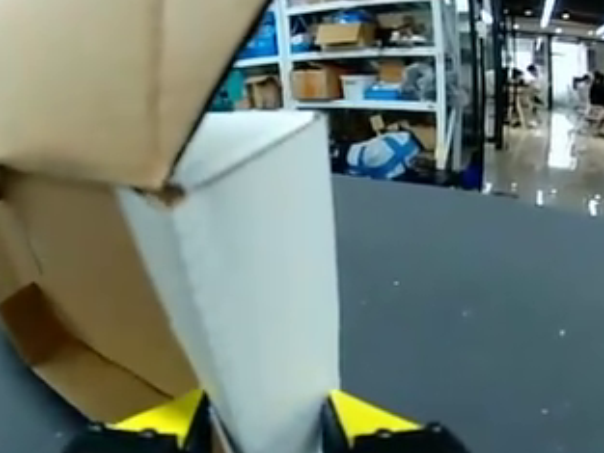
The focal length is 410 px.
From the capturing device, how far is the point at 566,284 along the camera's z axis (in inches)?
10.53

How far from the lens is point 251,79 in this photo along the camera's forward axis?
305.2 cm

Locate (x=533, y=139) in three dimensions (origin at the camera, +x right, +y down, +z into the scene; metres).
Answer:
(3.155, -1.171, 4.757)

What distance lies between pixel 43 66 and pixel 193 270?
55 mm

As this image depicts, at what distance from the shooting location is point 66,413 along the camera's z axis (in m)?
0.171

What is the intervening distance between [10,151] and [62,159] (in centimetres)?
2.7

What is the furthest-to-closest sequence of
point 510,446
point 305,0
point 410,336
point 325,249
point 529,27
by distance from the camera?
point 529,27 → point 305,0 → point 410,336 → point 510,446 → point 325,249

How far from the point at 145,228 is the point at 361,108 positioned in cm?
284.3

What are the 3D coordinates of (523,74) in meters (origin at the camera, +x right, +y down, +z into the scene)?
(3.372, -2.270, 5.117)

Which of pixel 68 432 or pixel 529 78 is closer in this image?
pixel 68 432

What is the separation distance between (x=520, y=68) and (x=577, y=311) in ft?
20.579

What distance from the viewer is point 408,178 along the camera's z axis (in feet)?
8.044

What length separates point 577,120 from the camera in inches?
189.01

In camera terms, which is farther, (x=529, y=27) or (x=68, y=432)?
(x=529, y=27)

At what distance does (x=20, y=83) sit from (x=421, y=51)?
2.555 meters

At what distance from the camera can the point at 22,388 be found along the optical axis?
18.4 centimetres

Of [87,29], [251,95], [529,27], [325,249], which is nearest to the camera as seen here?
[87,29]

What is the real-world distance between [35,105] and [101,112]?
0.085 ft

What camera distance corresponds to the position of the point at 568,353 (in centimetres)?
19.5

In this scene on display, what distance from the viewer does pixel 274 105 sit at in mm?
3053

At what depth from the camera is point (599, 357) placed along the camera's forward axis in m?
0.186

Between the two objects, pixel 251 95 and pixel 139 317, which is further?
pixel 251 95

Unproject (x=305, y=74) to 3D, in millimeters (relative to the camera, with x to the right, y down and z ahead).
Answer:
(42, -1081, 2737)
